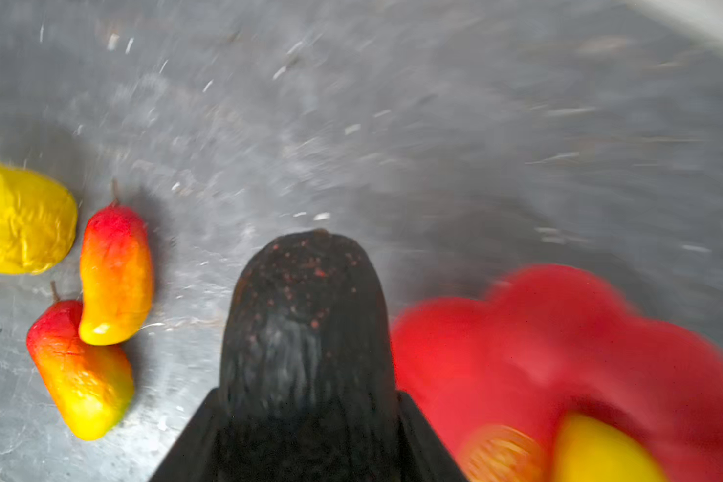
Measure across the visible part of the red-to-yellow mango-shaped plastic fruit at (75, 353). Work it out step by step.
Real size ≈ 7.8 cm
Edges: (50, 307), (115, 424)
Size in pixels = sqrt((115 - 50)^2 + (424 - 307)^2) = 134 px
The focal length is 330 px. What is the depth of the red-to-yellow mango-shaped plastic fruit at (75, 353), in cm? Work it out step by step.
Distance = focal length * real size / size in pixels = 330 * 7.8 / 134 = 19.2 cm
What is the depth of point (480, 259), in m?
0.24
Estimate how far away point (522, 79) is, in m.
0.27
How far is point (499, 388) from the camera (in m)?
0.22
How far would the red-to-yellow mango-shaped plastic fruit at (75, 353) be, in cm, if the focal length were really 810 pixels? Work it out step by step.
Distance = focal length * real size / size in pixels = 810 * 7.8 / 134 = 47.1 cm
